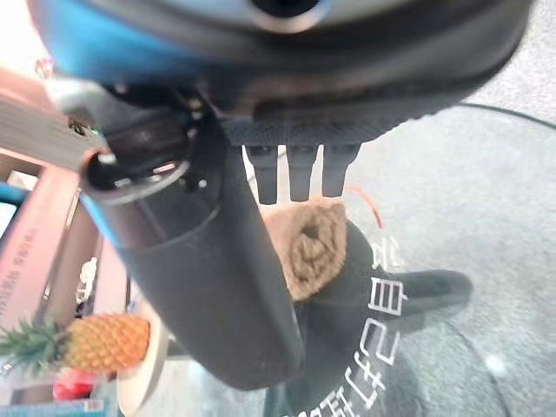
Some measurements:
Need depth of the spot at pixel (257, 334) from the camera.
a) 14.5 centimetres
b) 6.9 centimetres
b

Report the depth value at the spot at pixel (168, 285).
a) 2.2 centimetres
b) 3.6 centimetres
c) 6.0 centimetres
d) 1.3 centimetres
c

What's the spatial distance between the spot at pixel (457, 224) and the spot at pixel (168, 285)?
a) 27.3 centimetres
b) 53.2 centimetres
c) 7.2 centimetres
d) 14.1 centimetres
b

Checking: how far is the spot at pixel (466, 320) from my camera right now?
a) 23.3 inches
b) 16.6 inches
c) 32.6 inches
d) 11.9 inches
b

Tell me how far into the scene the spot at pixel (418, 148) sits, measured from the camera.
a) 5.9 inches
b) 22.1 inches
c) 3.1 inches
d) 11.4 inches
b

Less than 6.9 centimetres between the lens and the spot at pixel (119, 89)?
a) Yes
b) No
a

